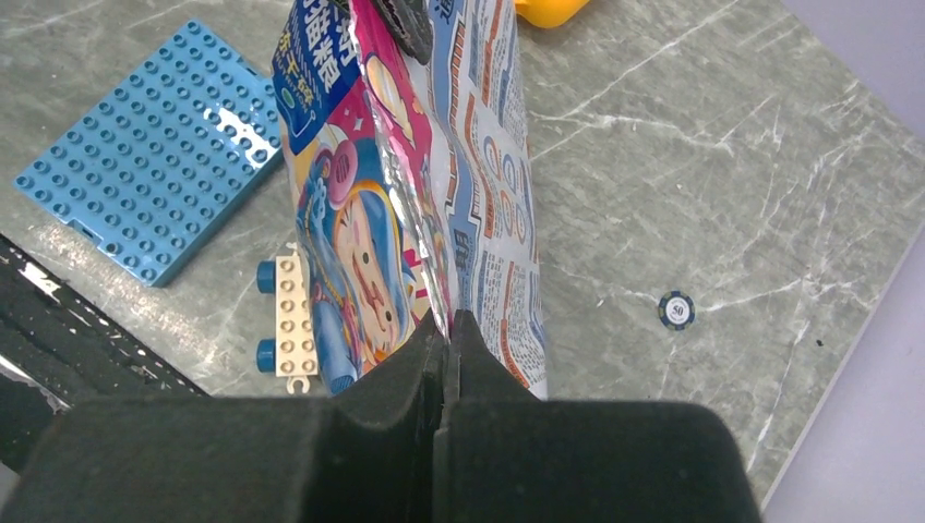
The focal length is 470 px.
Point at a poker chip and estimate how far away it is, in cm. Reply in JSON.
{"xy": [675, 304], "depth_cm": 47.6}
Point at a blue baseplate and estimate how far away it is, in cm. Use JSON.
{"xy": [145, 177], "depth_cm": 37.5}
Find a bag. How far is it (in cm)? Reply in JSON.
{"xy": [403, 133], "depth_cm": 13.5}
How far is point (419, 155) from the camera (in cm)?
14.2
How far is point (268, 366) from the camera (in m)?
0.377
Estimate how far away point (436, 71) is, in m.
0.166
